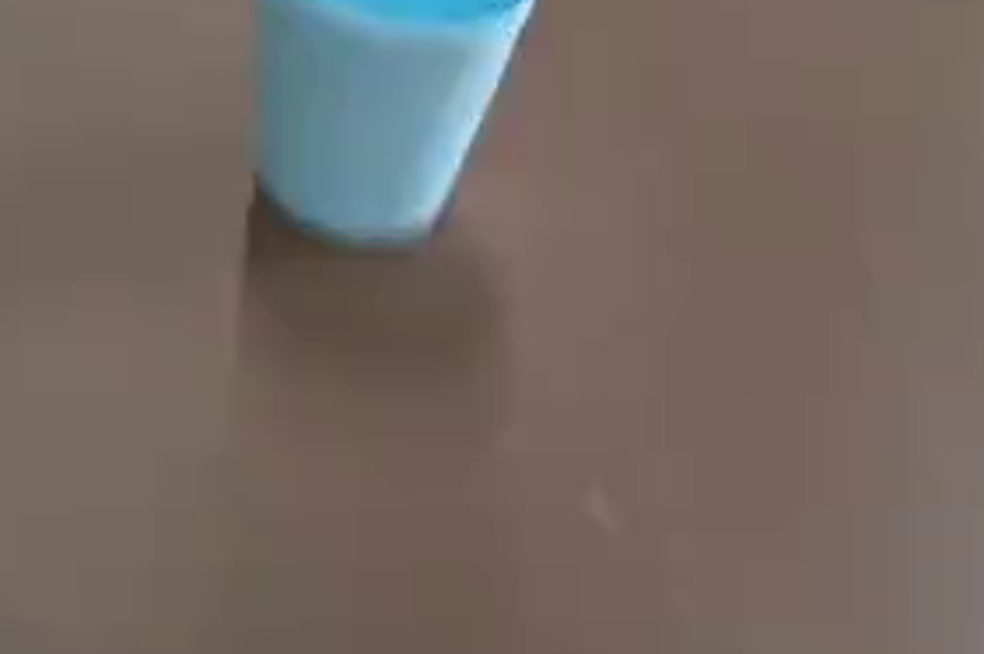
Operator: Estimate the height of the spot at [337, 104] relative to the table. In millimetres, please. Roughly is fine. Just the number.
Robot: 43
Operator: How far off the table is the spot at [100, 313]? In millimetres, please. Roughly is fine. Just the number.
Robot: 0
